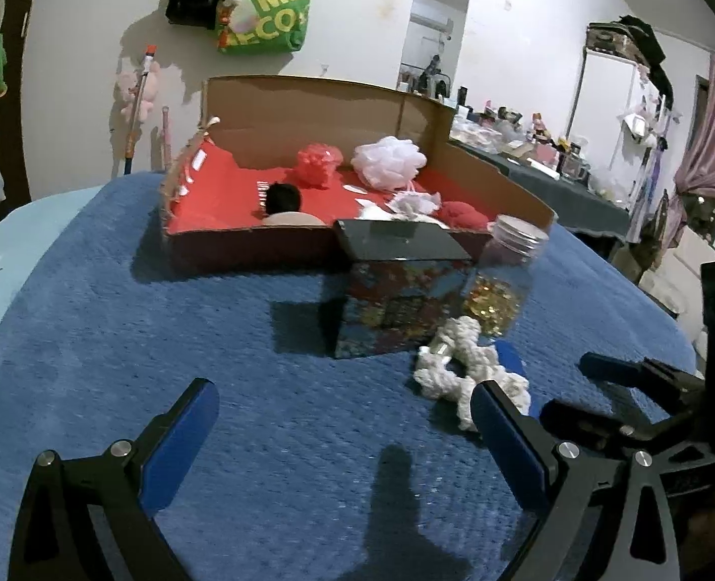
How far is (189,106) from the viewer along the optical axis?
3.030ft

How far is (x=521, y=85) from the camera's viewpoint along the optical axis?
1.284 meters

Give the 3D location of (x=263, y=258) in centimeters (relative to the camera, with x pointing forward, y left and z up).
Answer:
(20.7, 6.5, 2.2)

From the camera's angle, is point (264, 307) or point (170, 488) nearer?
point (170, 488)

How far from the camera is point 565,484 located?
0.165ft

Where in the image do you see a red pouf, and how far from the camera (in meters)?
(318, 162), 0.336 meters

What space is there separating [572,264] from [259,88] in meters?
0.483

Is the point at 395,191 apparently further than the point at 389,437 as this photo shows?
Yes

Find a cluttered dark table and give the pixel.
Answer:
(547,174)

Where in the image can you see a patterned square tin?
[396, 300]

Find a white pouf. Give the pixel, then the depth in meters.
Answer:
(389, 159), 0.370 meters

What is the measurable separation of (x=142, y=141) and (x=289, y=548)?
1.364 metres

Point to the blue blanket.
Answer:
(245, 401)

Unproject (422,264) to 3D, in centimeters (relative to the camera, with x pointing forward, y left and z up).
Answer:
(14.3, -3.0, 1.2)

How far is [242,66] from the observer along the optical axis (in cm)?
90.7

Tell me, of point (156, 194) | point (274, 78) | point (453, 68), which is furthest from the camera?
point (453, 68)

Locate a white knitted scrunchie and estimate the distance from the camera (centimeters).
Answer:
(467, 368), 16.8 centimeters

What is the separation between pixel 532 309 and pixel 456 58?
1458 millimetres

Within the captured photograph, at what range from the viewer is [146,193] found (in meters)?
0.298

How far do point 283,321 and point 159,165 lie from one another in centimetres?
124.0

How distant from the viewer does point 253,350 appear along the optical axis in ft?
0.523

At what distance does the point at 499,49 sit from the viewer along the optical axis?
112.4cm

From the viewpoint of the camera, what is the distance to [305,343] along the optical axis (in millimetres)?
171
